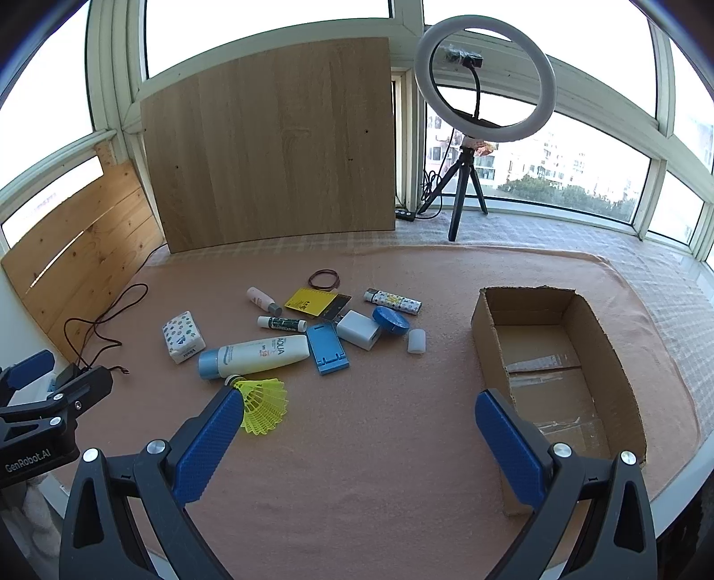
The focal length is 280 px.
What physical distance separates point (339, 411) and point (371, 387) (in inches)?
1.79

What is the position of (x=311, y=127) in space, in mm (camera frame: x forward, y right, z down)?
(426, -87, -339)

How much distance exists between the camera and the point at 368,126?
42.5 cm

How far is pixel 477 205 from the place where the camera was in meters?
0.612

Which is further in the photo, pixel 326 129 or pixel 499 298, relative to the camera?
pixel 326 129

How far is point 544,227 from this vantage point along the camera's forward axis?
0.567m

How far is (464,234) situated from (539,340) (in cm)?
29.5

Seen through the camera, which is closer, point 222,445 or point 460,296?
point 222,445

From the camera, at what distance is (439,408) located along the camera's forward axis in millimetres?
274

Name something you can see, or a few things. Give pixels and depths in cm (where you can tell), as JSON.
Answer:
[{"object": "open cardboard box", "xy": [593, 357]}, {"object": "yellow plastic shuttlecock", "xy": [263, 404], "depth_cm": 27.1}]

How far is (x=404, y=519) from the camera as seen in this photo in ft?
0.636

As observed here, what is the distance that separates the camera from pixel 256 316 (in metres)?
0.390

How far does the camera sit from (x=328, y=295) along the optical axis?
0.394m

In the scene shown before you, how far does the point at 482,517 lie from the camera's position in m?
0.184

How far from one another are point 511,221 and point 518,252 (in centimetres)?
15.9

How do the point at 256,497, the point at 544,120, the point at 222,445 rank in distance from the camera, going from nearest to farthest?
the point at 222,445 < the point at 256,497 < the point at 544,120

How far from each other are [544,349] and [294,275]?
404 mm

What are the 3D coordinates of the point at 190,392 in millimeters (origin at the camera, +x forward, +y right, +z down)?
(298, -218, 107)
